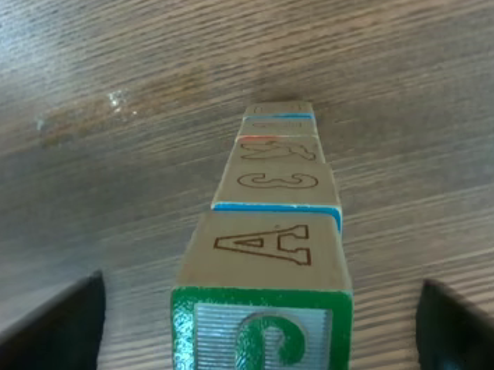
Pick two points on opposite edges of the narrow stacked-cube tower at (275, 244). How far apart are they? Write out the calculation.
Actual size ≈ 2.9 cm
Opposite edges: (190, 244), (341, 244)
Apparent size = 341 - 190 = 151 px
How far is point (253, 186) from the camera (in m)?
0.111
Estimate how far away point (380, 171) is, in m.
0.223
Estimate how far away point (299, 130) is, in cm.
16.7
